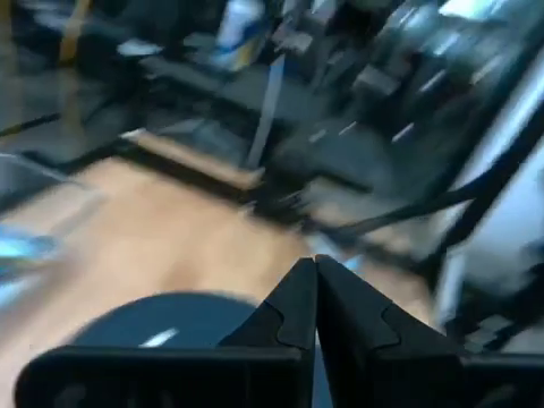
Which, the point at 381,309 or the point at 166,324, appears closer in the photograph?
the point at 381,309

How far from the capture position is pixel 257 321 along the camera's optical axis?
0.067 metres

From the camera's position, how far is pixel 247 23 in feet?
4.058

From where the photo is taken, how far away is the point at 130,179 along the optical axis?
2.318 feet

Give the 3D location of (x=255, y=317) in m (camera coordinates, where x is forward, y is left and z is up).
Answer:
(0.068, 0.003, -0.021)

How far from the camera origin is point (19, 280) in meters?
0.421

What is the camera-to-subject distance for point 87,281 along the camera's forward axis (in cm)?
46.2

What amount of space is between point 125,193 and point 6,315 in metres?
0.312

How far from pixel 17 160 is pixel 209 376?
53.2cm

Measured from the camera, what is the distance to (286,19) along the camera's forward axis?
1.549 ft

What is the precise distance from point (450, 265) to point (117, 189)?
2.137ft

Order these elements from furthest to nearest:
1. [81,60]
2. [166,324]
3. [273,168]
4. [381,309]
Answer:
1. [81,60]
2. [273,168]
3. [166,324]
4. [381,309]

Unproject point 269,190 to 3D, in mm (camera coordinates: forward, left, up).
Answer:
(766, 6, 27)

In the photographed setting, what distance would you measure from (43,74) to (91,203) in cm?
363.2

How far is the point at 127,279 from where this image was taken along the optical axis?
0.490 m

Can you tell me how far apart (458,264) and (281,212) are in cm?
36.5

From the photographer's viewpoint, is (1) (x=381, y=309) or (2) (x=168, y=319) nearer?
(1) (x=381, y=309)

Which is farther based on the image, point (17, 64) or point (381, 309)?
point (17, 64)

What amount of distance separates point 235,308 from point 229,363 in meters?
0.500

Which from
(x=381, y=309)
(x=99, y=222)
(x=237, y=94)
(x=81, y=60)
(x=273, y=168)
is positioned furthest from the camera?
(x=81, y=60)

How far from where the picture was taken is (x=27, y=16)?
1808 millimetres

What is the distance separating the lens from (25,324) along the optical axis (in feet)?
1.252

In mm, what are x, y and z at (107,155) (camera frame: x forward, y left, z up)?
(747, 338, 99)
